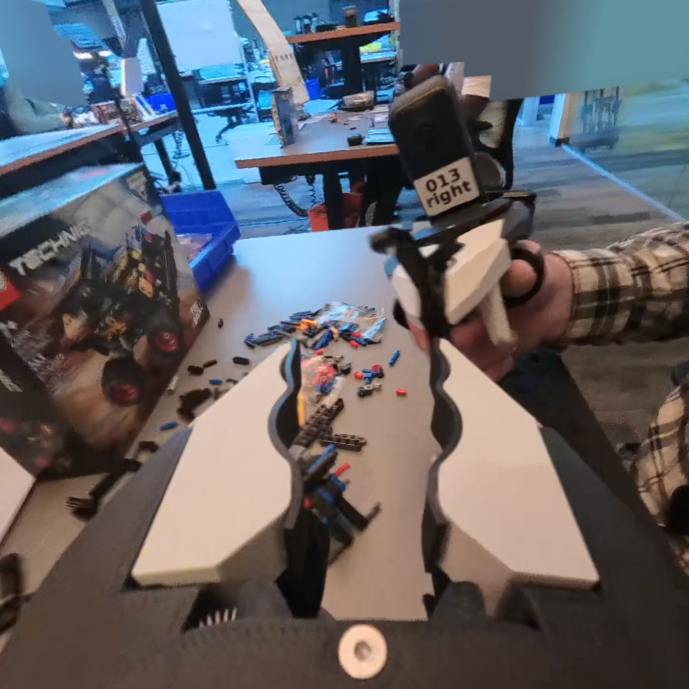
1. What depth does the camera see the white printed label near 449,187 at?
28.3 cm.
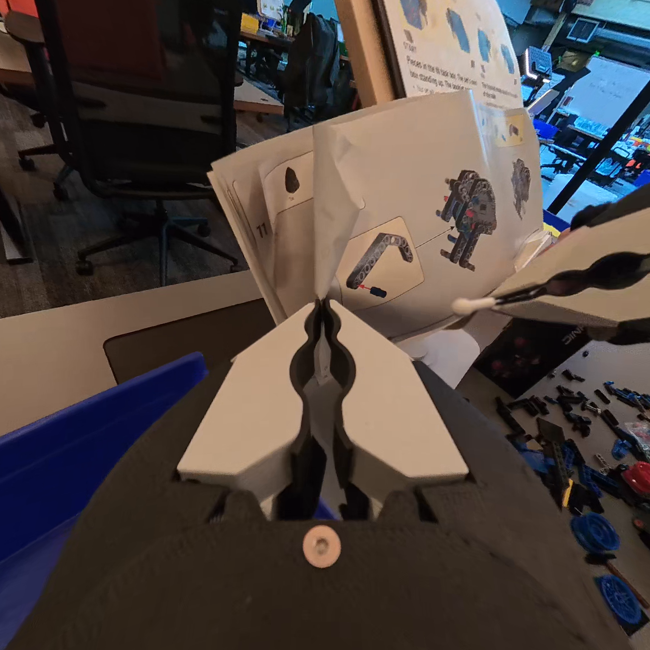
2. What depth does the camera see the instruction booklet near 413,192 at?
16.4 cm.
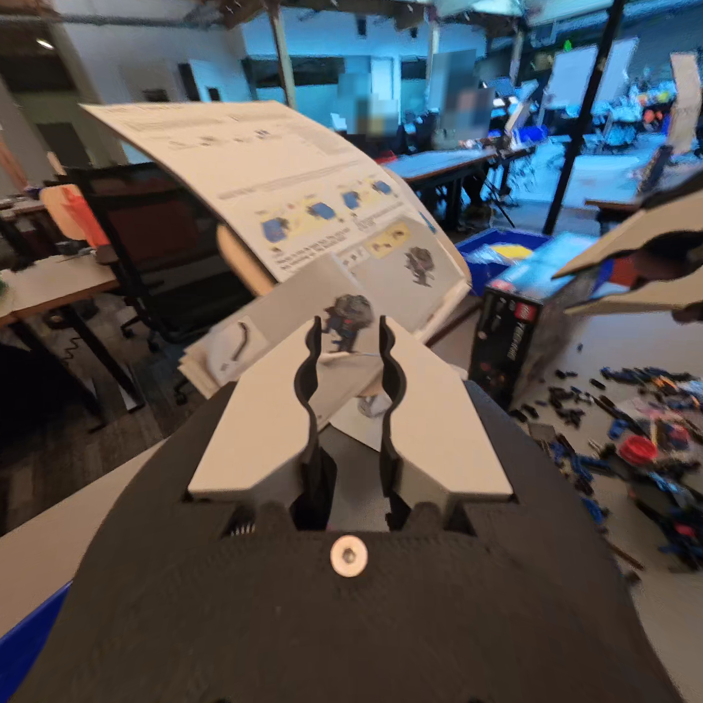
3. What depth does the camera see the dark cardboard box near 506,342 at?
39.5 cm.
